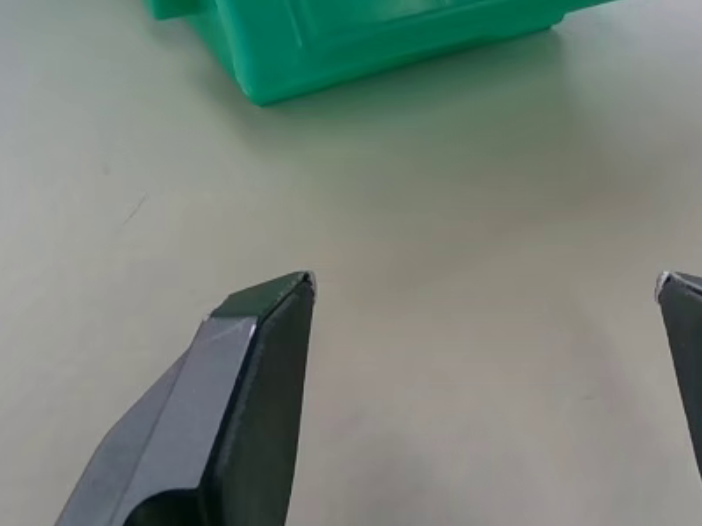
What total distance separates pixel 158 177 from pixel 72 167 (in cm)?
2.0

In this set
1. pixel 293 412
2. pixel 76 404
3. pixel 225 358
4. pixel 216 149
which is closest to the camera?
pixel 225 358

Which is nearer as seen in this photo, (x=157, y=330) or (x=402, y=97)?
(x=157, y=330)

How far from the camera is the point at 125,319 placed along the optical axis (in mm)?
136

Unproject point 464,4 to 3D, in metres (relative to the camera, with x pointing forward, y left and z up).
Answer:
(0.158, -0.026, 0.060)

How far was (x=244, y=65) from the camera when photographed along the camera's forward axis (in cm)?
14.8

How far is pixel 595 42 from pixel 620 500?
15.0cm

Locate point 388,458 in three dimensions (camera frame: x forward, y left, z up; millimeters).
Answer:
(114, -6, -32)

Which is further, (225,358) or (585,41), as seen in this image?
(585,41)

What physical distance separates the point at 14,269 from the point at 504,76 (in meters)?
0.13

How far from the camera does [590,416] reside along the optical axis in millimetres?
119

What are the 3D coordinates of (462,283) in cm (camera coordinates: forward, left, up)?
(14.2, -2.3, -0.4)

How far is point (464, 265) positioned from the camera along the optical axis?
0.476 feet

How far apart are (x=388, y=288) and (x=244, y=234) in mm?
34

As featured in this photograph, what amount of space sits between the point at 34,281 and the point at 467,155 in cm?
9.9

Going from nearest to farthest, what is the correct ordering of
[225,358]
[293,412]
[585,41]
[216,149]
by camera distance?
[225,358], [293,412], [216,149], [585,41]

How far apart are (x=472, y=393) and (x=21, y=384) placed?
0.259 feet

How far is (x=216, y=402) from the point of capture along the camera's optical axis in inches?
2.71

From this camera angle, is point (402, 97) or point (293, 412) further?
point (402, 97)

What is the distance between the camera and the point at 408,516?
10.7 cm

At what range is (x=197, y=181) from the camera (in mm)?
162

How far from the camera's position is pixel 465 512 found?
0.355 feet

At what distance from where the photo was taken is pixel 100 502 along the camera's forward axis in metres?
0.06
